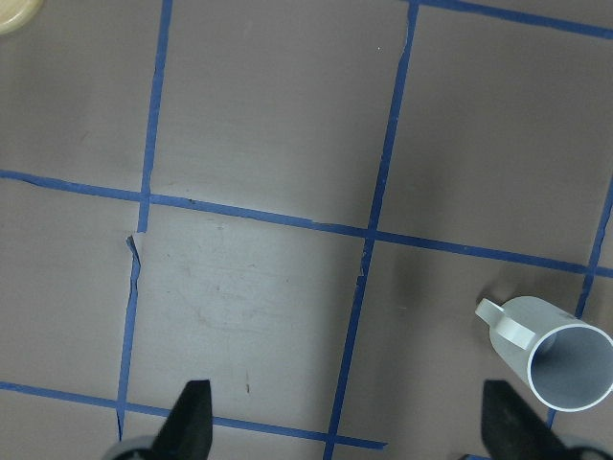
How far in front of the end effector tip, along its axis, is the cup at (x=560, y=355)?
About 29.2 cm along the axis.

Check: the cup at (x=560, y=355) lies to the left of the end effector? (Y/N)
N

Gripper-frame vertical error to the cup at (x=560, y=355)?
Move 10.4 cm down.

